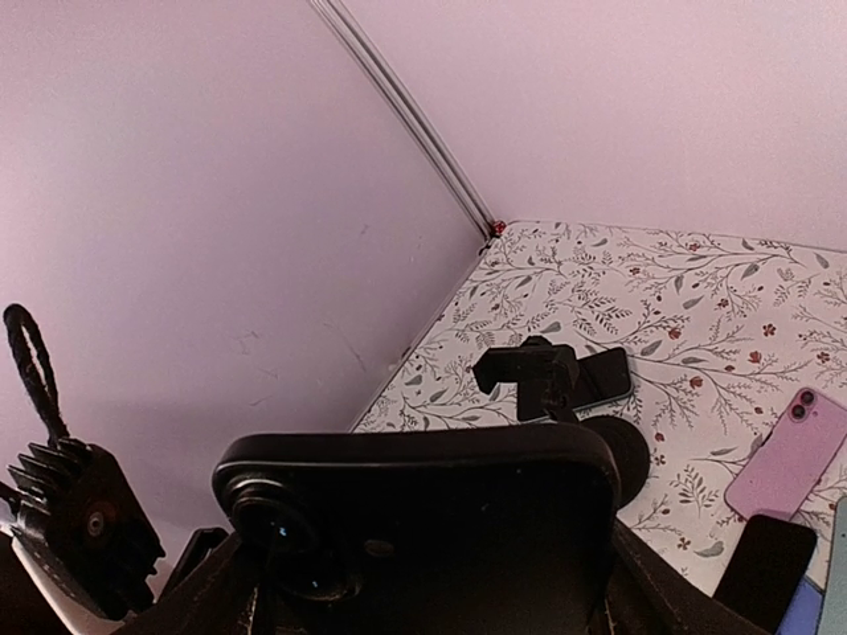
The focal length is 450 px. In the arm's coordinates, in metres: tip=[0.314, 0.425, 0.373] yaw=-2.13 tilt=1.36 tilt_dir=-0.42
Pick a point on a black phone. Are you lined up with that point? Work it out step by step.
Black phone: pixel (604, 382)
Spot straight below the gripper: (431, 545)
Error right in the image ≈ 0.016 m
Error up in the image ≈ 0.285 m
Image right, in the arm's axes = (cos(yaw), sin(yaw)) = (cos(-2.13), sin(-2.13)) = (-0.531, -0.848)
Image up, in the arm's axes = (-sin(yaw), cos(yaw)) = (0.848, -0.531)
Move = error right * image right + error up * image up = 0.016 * (-0.531, -0.848) + 0.285 * (0.848, -0.531) = (0.233, -0.165) m
Goal = tip + move = (0.314, 0.425) + (0.233, -0.165) = (0.547, 0.260) m
Distance to move = sqrt(0.233^2 + (-0.165)^2) = 0.286 m
Lined up (within 0.02 m)? 0.286 >= 0.02, so no
